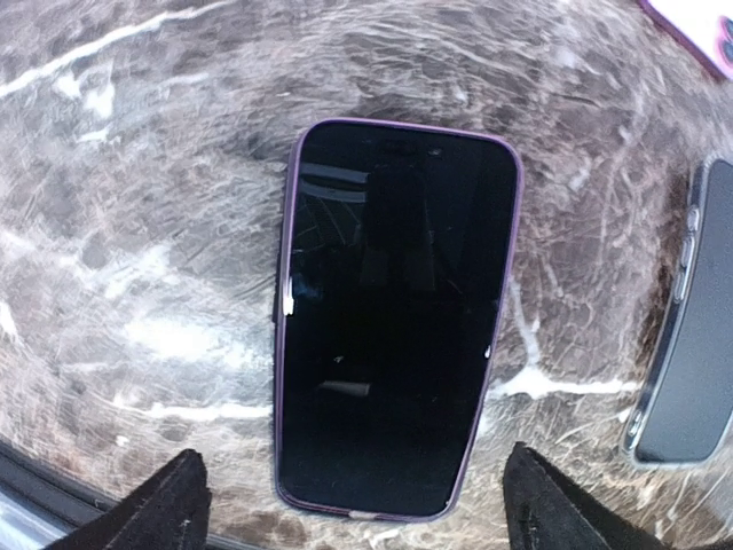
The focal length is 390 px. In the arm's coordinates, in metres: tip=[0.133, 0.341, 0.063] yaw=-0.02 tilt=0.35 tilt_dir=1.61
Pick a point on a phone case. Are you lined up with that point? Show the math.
Phone case: pixel (283, 303)
Where the gripper would land: (359, 416)
Offset right in the picture ≈ -0.025 m
Offset up in the picture ≈ 0.040 m
Picture right, in the arm's axes = (cos(yaw), sin(yaw)) = (cos(-0.02), sin(-0.02)) = (1.000, -0.020)
Picture up, in the arm's axes = (-sin(yaw), cos(yaw)) = (0.020, 1.000)
Move = offset right × picture right + offset up × picture up = -0.025 × (1.000, -0.020) + 0.040 × (0.020, 1.000) = (-0.024, 0.041) m
Target = tip + move = (0.133, 0.341) + (-0.024, 0.041) = (0.109, 0.382) m
Distance to move = √((-0.024)² + 0.041²) = 0.048 m
Lined up (within 0.02 m)? 0.048 ≥ 0.02, so no
